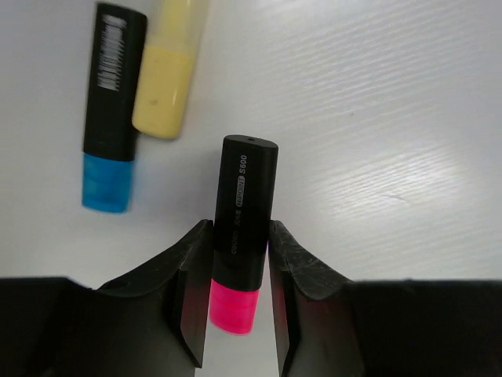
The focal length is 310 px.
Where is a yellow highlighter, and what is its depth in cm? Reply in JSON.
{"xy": [176, 23], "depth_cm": 13.8}
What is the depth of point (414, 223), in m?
0.181
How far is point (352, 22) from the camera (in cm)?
14.6
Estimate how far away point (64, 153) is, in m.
0.174
